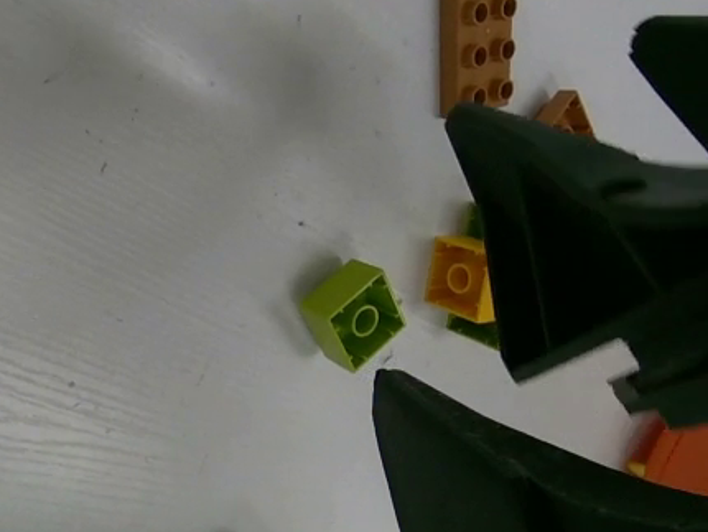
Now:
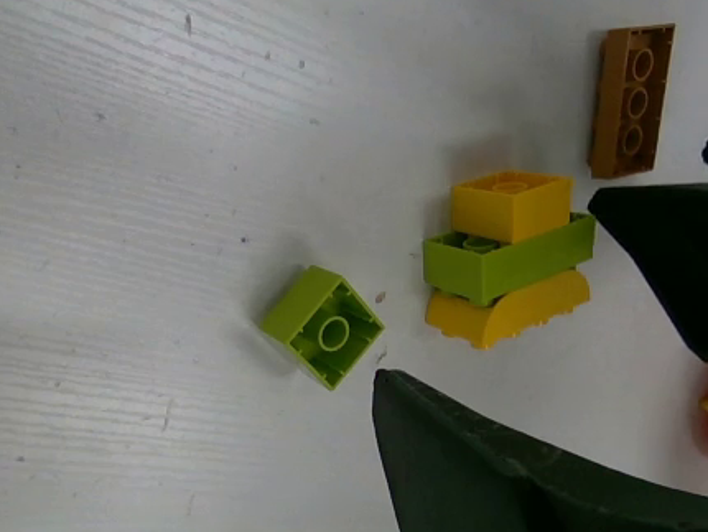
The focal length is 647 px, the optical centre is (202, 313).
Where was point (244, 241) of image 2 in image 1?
[301, 225]
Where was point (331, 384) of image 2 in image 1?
[355, 366]
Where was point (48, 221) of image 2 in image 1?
[144, 168]
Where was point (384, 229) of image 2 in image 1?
[414, 240]
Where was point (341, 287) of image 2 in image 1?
[380, 280]
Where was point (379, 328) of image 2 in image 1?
[401, 324]
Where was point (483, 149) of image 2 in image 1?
hidden
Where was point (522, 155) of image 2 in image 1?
hidden
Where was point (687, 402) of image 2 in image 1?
[622, 454]
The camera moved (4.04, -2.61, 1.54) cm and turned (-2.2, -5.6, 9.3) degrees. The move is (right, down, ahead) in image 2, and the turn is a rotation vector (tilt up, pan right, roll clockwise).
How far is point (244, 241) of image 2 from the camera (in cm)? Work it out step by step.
Match in image 1: (301, 225)
Lens distortion: small
With the camera's turn undone = (301, 225) rotated by (2.2, 5.6, -9.3) degrees = (349, 177)
Disparity in x = 349 - 244 = 105 px
Pixels from centre = 349 - 202 = 147 px
Depth = (focal length * move right - pixels from centre * move ahead) / disparity = (647 * 4.04 - 147 * 1.54) / 105 = (2613.88 - 226.38) / 105 = 2387.5 / 105 = 22.7 cm
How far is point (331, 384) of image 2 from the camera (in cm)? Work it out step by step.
Match in image 1: (355, 366)
Lens distortion: small
With the camera's turn undone = (355, 366) rotated by (2.2, 5.6, -9.3) degrees = (428, 311)
Disparity in x = 428 - 331 = 97 px
Pixels from centre = 428 - 202 = 226 px
Depth = (focal length * move right - pixels from centre * move ahead) / disparity = (647 * 4.04 - 226 * 1.54) / 97 = (2613.88 - 348.04) / 97 = 2265.84 / 97 = 23.4 cm
